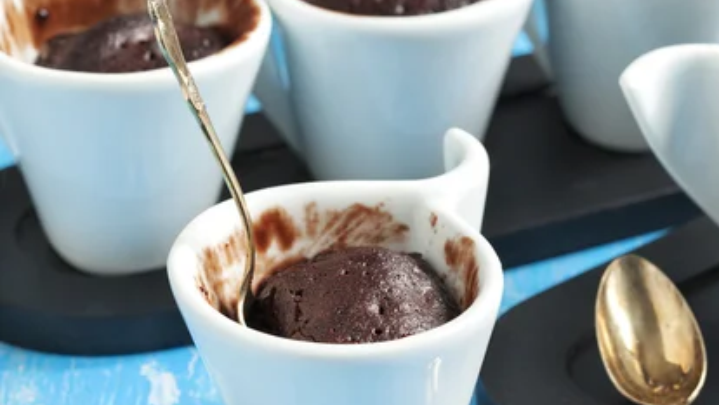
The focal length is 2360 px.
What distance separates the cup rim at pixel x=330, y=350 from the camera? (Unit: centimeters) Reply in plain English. The range from the camera to the cup rim at pixel x=330, y=350 is 50.8 centimeters.
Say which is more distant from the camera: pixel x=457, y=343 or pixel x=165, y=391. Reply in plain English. Between pixel x=457, y=343 and pixel x=165, y=391, the more distant from the lens is pixel x=165, y=391.
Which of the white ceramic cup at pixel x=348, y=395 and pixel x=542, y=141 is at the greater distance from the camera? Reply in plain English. Seen from the camera, of the white ceramic cup at pixel x=348, y=395 and pixel x=542, y=141 the further one is pixel x=542, y=141.
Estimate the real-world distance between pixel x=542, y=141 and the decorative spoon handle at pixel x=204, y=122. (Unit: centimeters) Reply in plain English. The 3D distance between pixel x=542, y=141 and the decorative spoon handle at pixel x=204, y=122 comes to 18.0 centimeters.
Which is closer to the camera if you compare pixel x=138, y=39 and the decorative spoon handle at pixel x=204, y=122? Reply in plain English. Pixel x=138, y=39 and the decorative spoon handle at pixel x=204, y=122 differ in depth, and the closer of them is the decorative spoon handle at pixel x=204, y=122.
